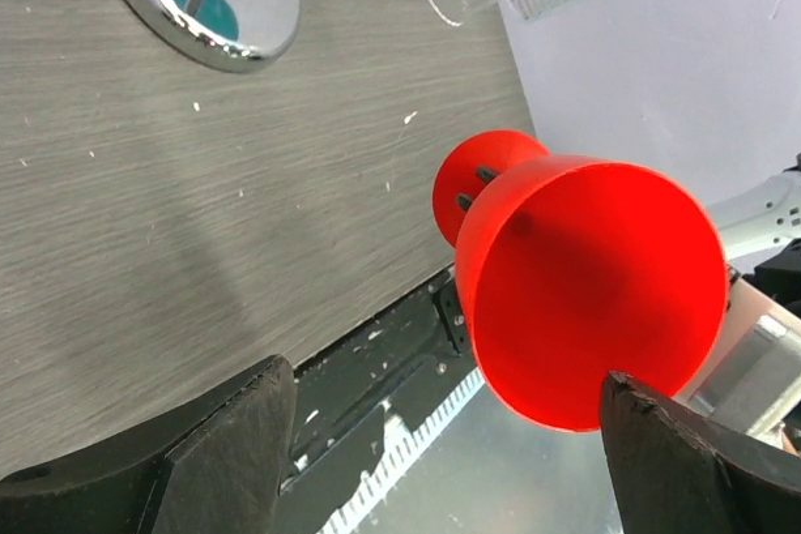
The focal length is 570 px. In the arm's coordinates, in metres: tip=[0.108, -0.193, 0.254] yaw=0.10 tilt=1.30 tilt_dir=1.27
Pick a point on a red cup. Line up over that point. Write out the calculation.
Red cup: pixel (589, 264)
Going straight down, the gripper lands at: (64, 402)
Offset right in the image ≈ 0.071 m
Offset up in the image ≈ 0.045 m
Image right, in the arm's axes = (cos(yaw), sin(yaw)) = (cos(0.10), sin(0.10)) = (0.995, 0.100)
Image up, in the arm's axes = (-sin(yaw), cos(yaw)) = (-0.100, 0.995)
Move = offset right × image right + offset up × image up = 0.071 × (0.995, 0.100) + 0.045 × (-0.100, 0.995) = (0.066, 0.052) m
Goal = tip + move = (0.108, -0.193) + (0.066, 0.052) = (0.174, -0.141) m
Length of the move = √(0.066² + 0.052²) = 0.084 m
Already lined up (within 0.02 m)? 0.084 ≥ 0.02, so no
